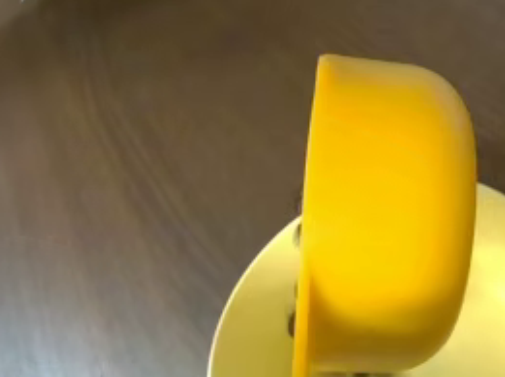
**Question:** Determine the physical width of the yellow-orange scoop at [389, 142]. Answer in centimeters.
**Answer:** roughly 2.9 cm

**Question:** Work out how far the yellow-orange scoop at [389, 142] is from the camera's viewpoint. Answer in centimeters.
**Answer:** Its depth is about 10.4 cm.

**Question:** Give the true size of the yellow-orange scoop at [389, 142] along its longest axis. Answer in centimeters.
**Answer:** Approximately 5.6 cm.

